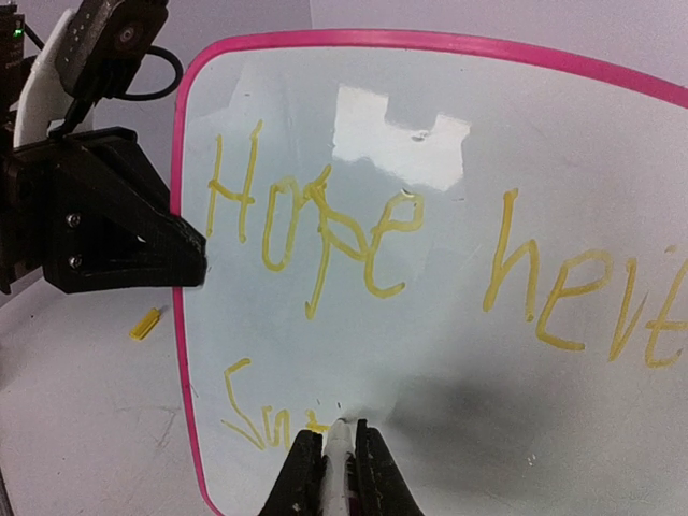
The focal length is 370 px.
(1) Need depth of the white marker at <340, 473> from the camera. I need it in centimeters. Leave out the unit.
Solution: 7.6
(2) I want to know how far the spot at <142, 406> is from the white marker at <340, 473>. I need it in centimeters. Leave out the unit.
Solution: 30.3
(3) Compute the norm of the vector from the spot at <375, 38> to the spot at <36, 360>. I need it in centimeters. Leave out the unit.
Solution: 48.8
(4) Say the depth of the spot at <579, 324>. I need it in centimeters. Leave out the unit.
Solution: 9.9
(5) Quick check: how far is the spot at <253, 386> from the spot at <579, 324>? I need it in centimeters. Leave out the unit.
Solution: 13.6
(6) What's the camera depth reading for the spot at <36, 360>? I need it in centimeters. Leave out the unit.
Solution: 34.0
